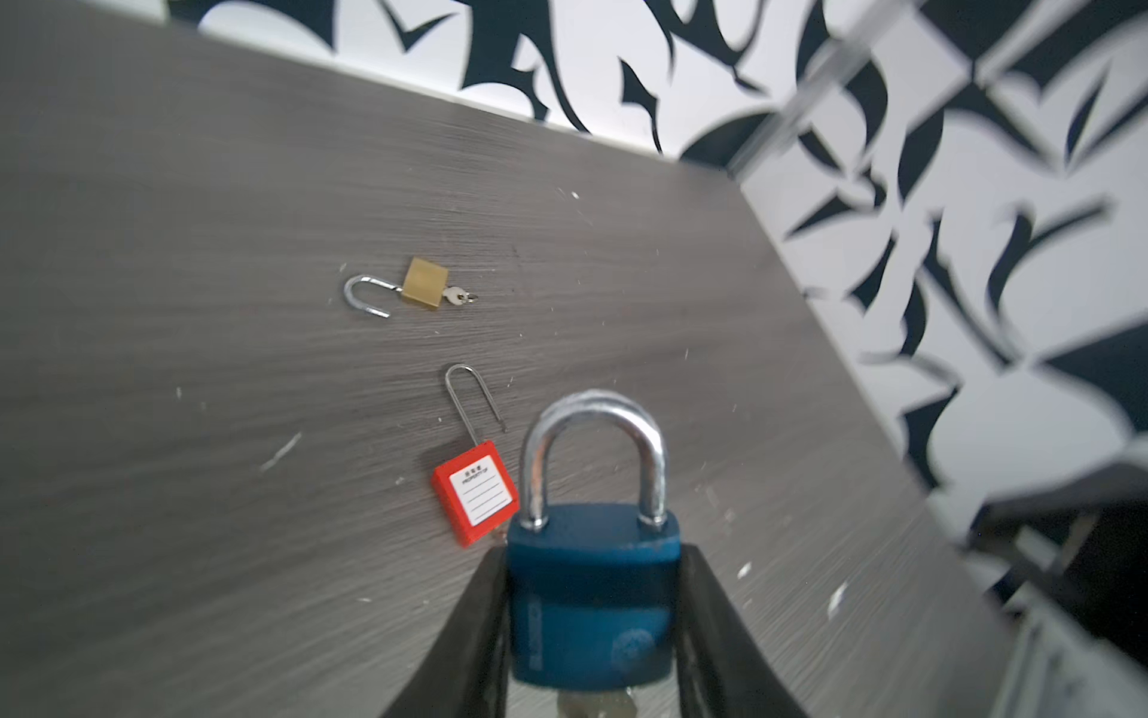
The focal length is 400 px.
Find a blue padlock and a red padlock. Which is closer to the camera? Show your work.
Blue padlock: at (592, 557), depth ≈ 8.0 cm
Red padlock: at (472, 482), depth ≈ 23.9 cm
Comparison: 8.0 < 23.9
Closer to the camera: blue padlock
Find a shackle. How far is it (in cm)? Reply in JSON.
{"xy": [588, 405], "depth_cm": 8.4}
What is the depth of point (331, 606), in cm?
19.9
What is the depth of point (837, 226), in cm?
66.1
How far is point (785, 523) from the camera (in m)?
0.381
